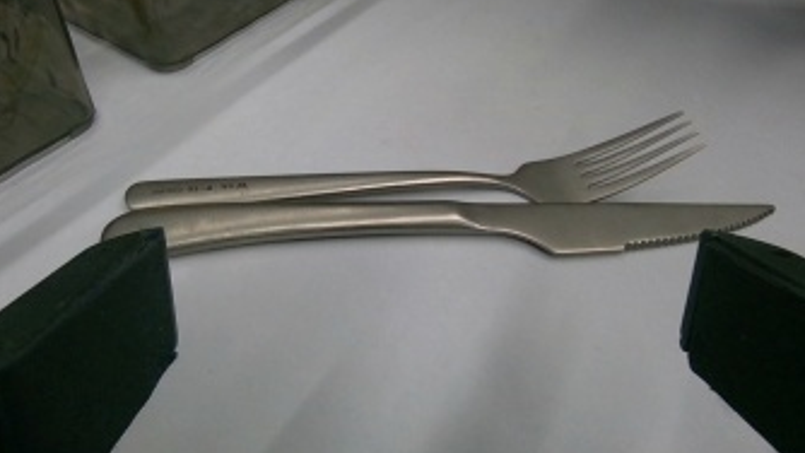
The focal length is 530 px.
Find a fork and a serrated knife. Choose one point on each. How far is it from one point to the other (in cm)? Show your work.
Fork: at (589, 174), depth ≈ 19.9 cm
Serrated knife: at (570, 230), depth ≈ 17.6 cm
Difference across the image ≈ 2.6 cm
Depth difference = 19.9 - 17.6 = 2.3 cm
Straight-line distance = √(difference across the image² + depth difference²) = √(2.6² + 2.3²) = 3.5 cm
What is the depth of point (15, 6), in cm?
14.7
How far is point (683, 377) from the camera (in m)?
0.147
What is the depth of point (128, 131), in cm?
19.2
